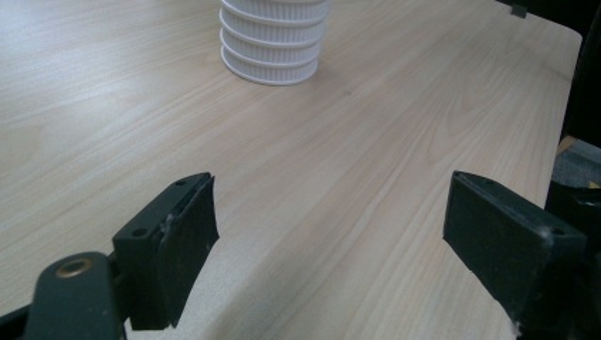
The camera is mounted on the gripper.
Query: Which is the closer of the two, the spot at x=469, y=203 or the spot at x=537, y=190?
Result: The spot at x=469, y=203.
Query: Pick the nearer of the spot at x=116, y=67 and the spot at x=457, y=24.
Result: The spot at x=116, y=67.
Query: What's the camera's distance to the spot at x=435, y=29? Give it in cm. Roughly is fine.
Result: 35 centimeters.
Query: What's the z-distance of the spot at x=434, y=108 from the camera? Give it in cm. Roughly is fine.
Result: 24 centimeters.
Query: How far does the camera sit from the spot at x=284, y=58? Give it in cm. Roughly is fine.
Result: 22 centimeters.
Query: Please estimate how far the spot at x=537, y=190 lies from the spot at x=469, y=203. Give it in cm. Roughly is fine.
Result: 16 centimeters.
